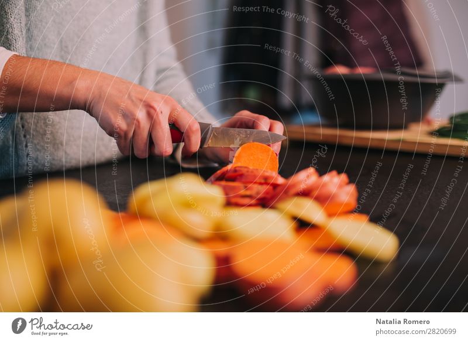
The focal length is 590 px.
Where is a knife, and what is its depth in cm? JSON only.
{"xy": [227, 136], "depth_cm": 77.6}
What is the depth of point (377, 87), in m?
0.999
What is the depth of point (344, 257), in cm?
63.9
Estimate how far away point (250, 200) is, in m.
0.731
